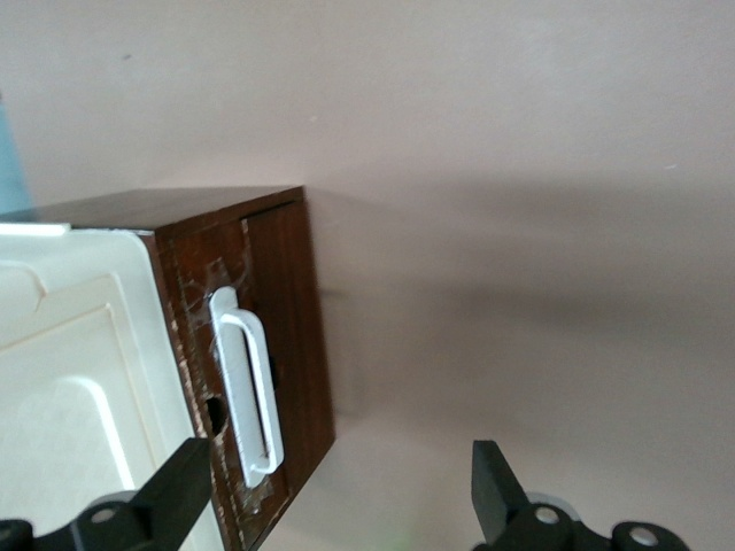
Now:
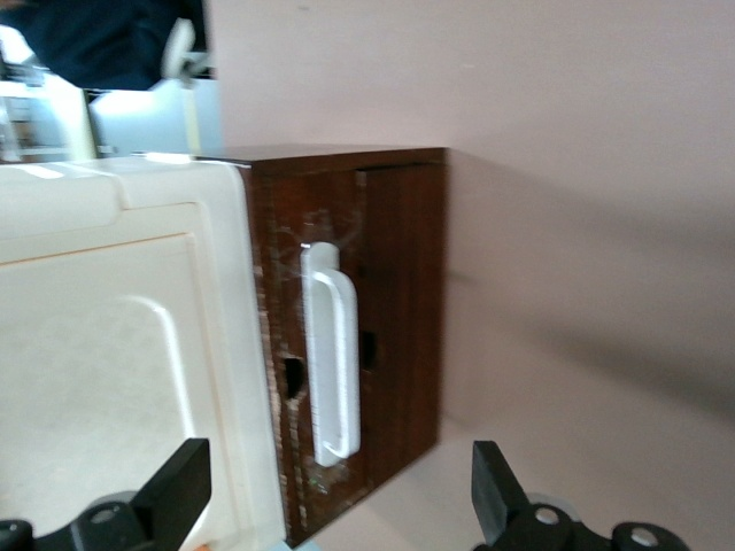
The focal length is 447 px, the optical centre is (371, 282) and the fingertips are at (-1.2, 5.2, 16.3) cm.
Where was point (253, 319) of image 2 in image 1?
[174, 371]
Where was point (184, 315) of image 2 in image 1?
[111, 383]
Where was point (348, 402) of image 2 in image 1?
[270, 421]
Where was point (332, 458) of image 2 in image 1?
[259, 477]
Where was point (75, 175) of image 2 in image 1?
out of view
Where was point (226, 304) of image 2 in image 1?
[149, 363]
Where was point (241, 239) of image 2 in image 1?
[154, 300]
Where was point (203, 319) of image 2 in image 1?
[130, 383]
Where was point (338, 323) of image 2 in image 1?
[252, 355]
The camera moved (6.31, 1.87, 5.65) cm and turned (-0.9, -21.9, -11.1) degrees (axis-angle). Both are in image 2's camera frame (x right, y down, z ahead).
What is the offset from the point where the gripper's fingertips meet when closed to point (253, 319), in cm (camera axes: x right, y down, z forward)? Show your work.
In image 1: (174, 371)
Lens distortion: small
Corrected for the turn = (174, 371) rotated by (0.9, 21.9, 11.1) degrees = (344, 336)
Disparity in x = 344 − 253 = 91 px
Pixels from centre = 344 − 371 = -27 px
Depth = (focal length × move right − pixels from centre × move ahead) ÷ disparity = (447 × 6.31 − (-27) × 5.65) ÷ 91 = (2820.57 − (-152.55)) ÷ 91 = 2973.12 ÷ 91 = 32.7 cm
Right of the camera = (x − centre x) × depth ÷ focal length = (253 − 371) × 32.7 ÷ 447 = -8.6 cm
Down from the camera = (y − centre y) × depth ÷ focal length = (319 − 282) × 32.7 ÷ 447 = 2.7 cm
From the fingertips = (right, down, depth) − fingertips = (-8.6, 2.7, 32.7) − (-1.2, 5.2, 16.3) = (-7.4, -2.5, 16.4) cm
Is that point where the fingertips would close? no
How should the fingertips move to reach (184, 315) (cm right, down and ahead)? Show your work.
In image 1: (111, 383)
Lens distortion: small
Corrected for the turn = (111, 383) rotated by (0.9, 21.9, 11.1) degrees = (294, 333)
Disparity in x = 294 − 184 = 110 px
Pixels from centre = 294 − 371 = -77 px
Depth = (focal length × move right − pixels from centre × move ahead) ÷ disparity = (447 × 6.31 − (-77) × 5.65) ÷ 110 = (2820.57 − (-435.05)) ÷ 110 = 3255.62 ÷ 110 = 29.6 cm
Right of the camera = (x − centre x) × depth ÷ focal length = (184 − 371) × 29.6 ÷ 447 = -12.4 cm
Down from the camera = (y − centre y) × depth ÷ focal length = (315 − 282) × 29.6 ÷ 447 = 2.2 cm
From the fingertips = (right, down, depth) − fingertips = (-12.4, 2.2, 29.6) − (-1.2, 5.2, 16.3) = (-11.2, -3.0, 13.3) cm
Is that point where the fingertips would close? no
